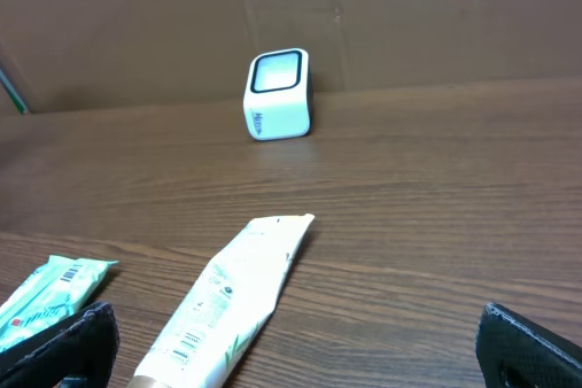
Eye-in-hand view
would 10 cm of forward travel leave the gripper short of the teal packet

Yes.

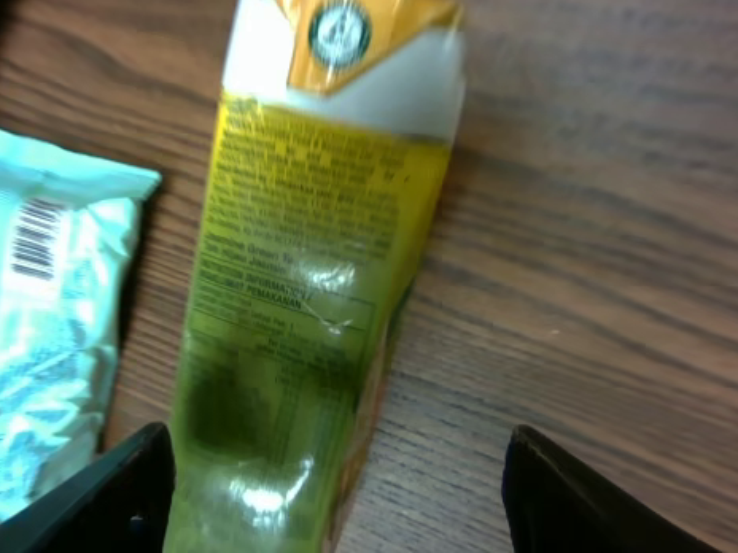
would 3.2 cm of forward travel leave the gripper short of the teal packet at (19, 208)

Yes.

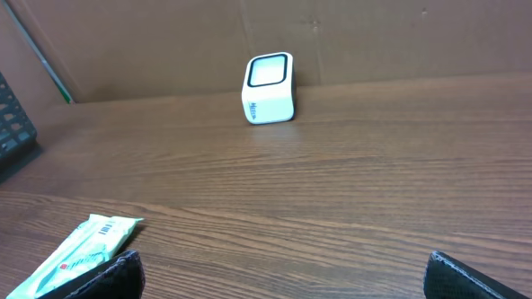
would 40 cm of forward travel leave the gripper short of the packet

No.

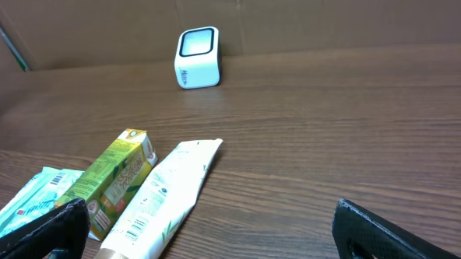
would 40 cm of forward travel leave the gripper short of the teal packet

No.

